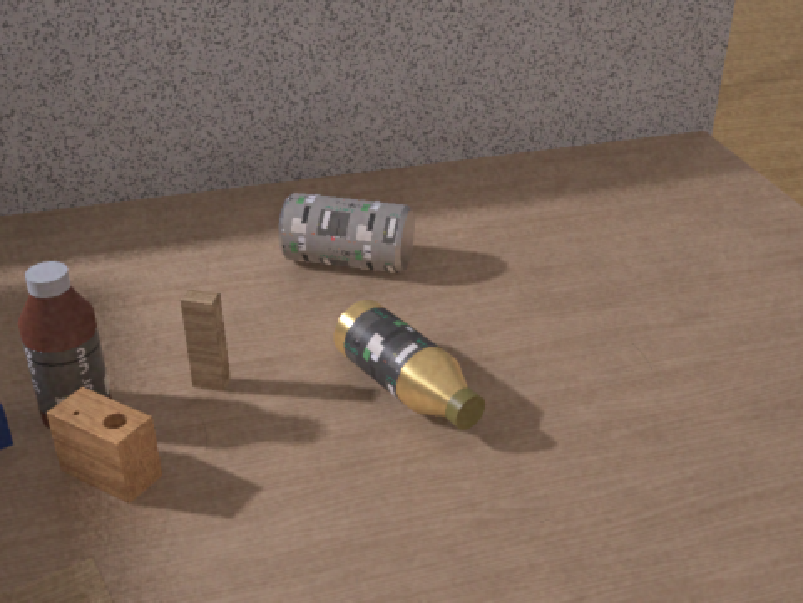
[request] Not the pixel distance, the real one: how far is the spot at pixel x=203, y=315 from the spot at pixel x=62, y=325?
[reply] 10.7 cm
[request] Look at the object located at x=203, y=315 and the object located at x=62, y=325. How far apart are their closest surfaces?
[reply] 6.4 cm
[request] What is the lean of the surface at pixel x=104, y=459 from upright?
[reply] 0 degrees
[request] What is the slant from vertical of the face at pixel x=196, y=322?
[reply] 0 degrees
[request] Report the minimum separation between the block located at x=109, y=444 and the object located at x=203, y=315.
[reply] 9.3 cm
